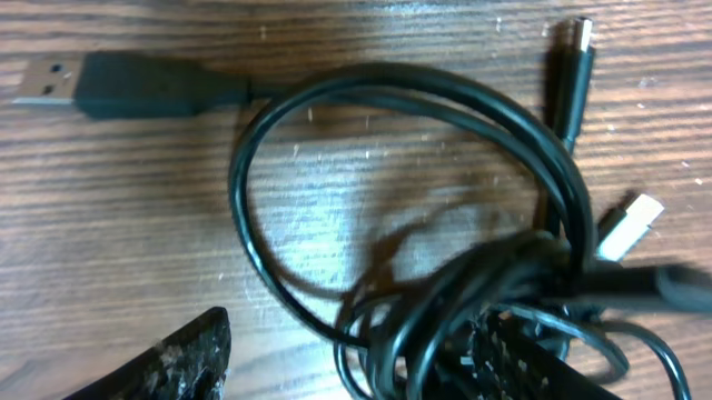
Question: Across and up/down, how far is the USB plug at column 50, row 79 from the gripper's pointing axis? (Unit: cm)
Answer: Left by 7.4 centimeters; up by 6.0 centimeters.

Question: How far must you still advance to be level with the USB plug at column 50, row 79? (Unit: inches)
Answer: ~0.8 inches.

